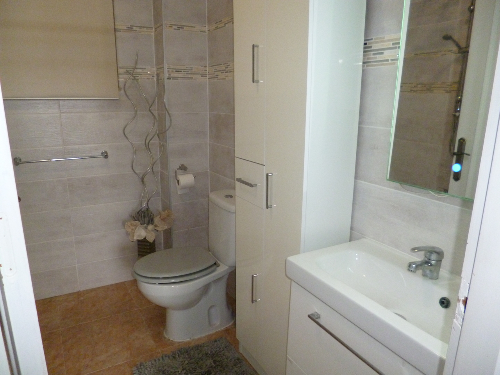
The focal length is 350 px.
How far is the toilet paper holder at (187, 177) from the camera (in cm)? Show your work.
Opposite edges: (183, 164), (183, 186)
Physical span: about 15.4 cm
Apparent span = 186 - 164 = 22 px
Distance from the camera = focal length * physical span / apparent span = 350 * 15.4 / 22 = 245.0 cm
